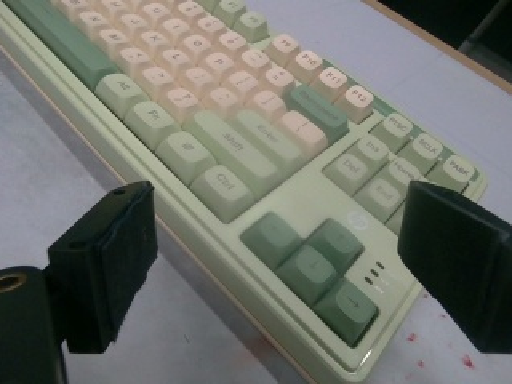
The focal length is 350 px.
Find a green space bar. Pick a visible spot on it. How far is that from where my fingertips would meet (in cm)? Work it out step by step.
Where the fingertips would meet: pixel (278, 212), depth ≈ 11.2 cm
Green space bar: pixel (82, 56), depth ≈ 16.9 cm
Ahead = object depth - fingertip depth = 16.9 - 11.2 = 5.7 cm
Right of the fingertips ≈ -9.1 cm
Down from the fingertips ≈ -7.3 cm
Straight-line distance = √(ahead² + right² + down²) = √(5.7² + (-9.1)² + (-7.3)²) = 13.0 cm
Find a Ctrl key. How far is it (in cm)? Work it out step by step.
Position in the image: (221, 191)
Edge pixels: (203, 172), (242, 212)
Size in the image = √((242 - 203)² + (212 - 172)²) = 56 px
True size ≈ 2.3 cm
Distance from the camera = focal length · true size / size in the image = 350 · 2.3 / 56 = 14.4 cm
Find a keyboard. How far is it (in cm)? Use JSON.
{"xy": [280, 157], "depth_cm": 15.9}
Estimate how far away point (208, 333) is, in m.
0.133
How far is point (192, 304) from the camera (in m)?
0.138
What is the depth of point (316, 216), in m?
0.152
